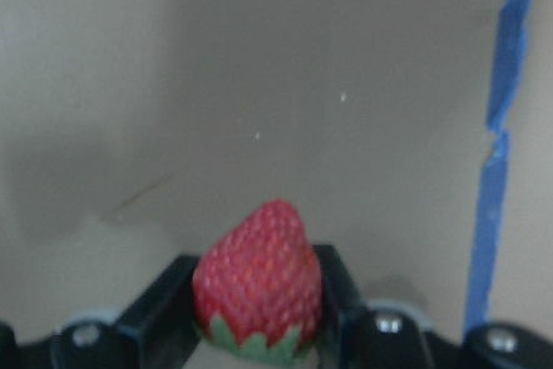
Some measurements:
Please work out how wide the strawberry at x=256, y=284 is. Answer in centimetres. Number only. 2.9
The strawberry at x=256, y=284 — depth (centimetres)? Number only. 12.7
